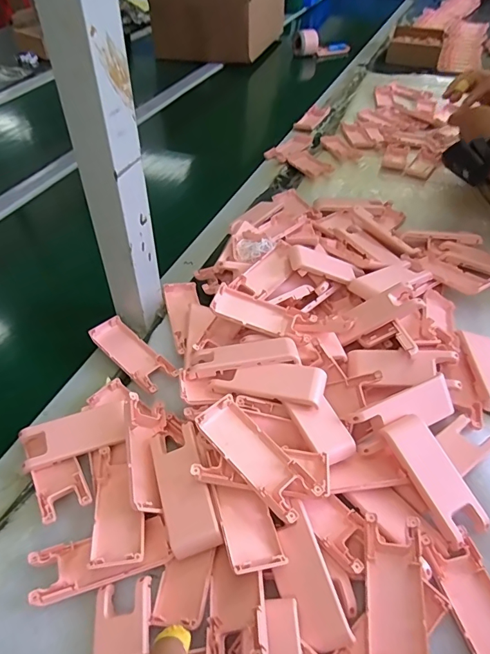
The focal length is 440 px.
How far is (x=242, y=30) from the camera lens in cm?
114.3

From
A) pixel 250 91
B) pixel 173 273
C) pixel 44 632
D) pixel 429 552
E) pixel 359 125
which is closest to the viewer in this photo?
pixel 44 632

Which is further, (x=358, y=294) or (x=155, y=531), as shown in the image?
(x=358, y=294)

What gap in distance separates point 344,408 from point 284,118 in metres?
1.192

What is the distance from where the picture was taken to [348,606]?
11.76 inches

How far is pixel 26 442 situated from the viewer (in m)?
0.377

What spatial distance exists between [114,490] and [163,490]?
0.145 ft

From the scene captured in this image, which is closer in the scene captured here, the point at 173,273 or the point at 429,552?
the point at 429,552

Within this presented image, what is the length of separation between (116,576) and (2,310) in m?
1.178

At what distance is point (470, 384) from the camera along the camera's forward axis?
1.454ft

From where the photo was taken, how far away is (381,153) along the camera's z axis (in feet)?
2.660

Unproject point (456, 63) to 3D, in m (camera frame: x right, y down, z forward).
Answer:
(0.548, -0.681, 1.244)

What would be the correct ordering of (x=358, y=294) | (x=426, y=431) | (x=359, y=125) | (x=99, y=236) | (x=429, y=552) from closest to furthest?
(x=429, y=552) < (x=426, y=431) < (x=99, y=236) < (x=358, y=294) < (x=359, y=125)

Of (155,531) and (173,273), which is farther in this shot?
(173,273)

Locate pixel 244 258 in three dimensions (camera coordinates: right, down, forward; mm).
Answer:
(-2, -77, 523)

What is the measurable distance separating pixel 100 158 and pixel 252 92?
1.065m

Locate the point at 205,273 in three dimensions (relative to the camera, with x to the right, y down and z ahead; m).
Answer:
(-0.049, -0.062, 0.535)

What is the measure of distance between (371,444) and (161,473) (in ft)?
0.577

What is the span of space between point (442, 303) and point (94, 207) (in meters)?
0.396

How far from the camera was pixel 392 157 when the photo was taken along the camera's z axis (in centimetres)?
81.4

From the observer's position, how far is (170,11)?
3.811 ft

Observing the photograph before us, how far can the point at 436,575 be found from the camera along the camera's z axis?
1.045 feet

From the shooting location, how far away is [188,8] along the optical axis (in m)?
1.148
